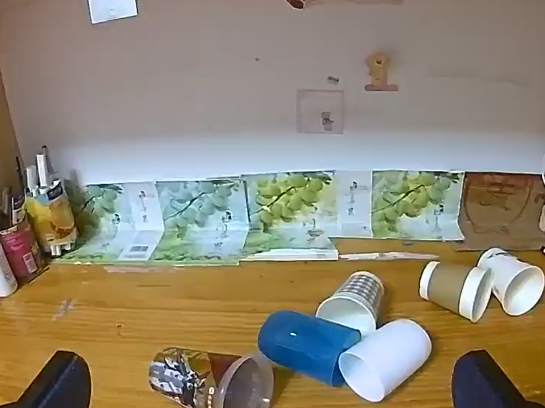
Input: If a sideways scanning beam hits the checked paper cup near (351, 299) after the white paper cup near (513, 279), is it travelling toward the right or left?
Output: left
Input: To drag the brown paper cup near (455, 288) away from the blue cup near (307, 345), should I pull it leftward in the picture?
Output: no
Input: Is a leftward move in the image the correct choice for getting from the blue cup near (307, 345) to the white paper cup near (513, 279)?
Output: no
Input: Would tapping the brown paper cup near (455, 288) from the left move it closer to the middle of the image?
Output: no
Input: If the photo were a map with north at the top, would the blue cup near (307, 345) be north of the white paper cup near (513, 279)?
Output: no
